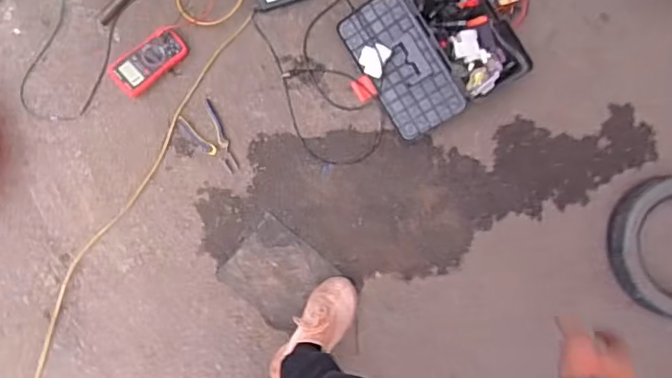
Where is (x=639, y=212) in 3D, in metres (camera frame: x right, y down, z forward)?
(0.767, 0.056, 1.464)

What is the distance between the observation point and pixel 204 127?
4.290 ft

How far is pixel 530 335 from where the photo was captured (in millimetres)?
1408

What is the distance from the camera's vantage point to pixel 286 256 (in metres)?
1.330

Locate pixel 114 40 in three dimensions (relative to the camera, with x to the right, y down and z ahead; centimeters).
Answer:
(-54.7, -36.6, 128.0)

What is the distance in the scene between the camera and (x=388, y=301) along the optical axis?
4.469 ft

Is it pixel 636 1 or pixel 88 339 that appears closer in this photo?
pixel 88 339

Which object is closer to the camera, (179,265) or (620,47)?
(179,265)

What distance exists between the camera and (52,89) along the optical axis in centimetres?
126.2

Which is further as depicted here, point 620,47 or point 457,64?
point 620,47

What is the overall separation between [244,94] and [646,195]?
1055mm

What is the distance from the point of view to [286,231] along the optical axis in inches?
52.60

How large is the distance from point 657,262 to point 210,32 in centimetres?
129.6

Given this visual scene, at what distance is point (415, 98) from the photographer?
4.467ft

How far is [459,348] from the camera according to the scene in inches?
54.07

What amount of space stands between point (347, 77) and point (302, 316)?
1.954 ft

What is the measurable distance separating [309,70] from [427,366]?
0.776 meters

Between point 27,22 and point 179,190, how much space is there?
1.837 feet

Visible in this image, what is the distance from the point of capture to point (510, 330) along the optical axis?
1404mm

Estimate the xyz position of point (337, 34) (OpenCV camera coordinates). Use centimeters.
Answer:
(0.3, -39.2, 136.7)

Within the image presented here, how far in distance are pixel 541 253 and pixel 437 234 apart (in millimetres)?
279
